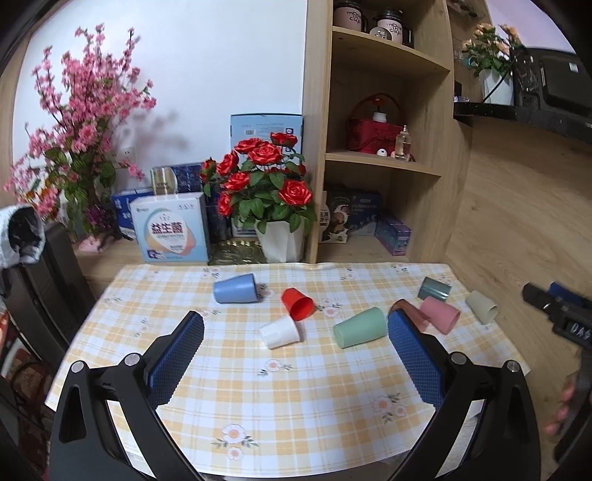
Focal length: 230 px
What depth does the camera see the green cup located at <366, 326> at? (in cm)
=> 43.7
Any idea how wide the white cup located at <278, 333> is? (in cm)
=> 7.2
For the blue cup located at <239, 289> and the white cup located at <278, 333>, which is farther from the camera?
=> blue cup
Wider than 3 centimeters? I mean the blue cup located at <239, 289>.
=> Yes.
Where along the depth axis is the red cup located at <300, 306>, counting from the camera? (in cm)
=> 54.3
Roughly how far is the white cup located at <278, 333> from the green cup located at <366, 326> in the actual scene? (in cm)
=> 18.2
